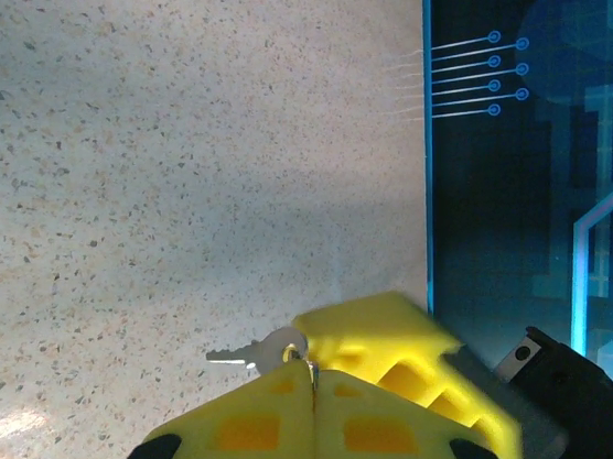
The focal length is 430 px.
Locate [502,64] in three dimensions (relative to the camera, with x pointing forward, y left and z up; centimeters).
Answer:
(65.6, -30.1, 25.4)

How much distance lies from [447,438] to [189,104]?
241 millimetres

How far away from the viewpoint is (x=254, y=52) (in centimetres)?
31.1

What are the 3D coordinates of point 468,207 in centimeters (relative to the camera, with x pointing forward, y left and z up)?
(69.7, -26.3, 3.6)

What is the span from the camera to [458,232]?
0.708 metres

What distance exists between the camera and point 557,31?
61.4 centimetres

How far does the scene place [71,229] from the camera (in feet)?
0.656

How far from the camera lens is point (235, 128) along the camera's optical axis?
0.295 metres

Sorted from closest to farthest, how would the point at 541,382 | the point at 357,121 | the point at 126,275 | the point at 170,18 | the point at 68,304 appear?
the point at 541,382
the point at 68,304
the point at 126,275
the point at 170,18
the point at 357,121

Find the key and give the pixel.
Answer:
(251, 353)

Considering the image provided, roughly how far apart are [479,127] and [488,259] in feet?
0.695

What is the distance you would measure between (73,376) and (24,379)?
0.072 ft

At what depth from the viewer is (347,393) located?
7.8 centimetres

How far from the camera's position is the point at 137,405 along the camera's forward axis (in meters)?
0.231

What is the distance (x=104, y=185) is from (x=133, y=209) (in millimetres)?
21

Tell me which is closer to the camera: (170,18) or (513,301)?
(170,18)

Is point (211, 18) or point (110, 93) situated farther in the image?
point (211, 18)

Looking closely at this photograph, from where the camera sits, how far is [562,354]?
0.146 meters
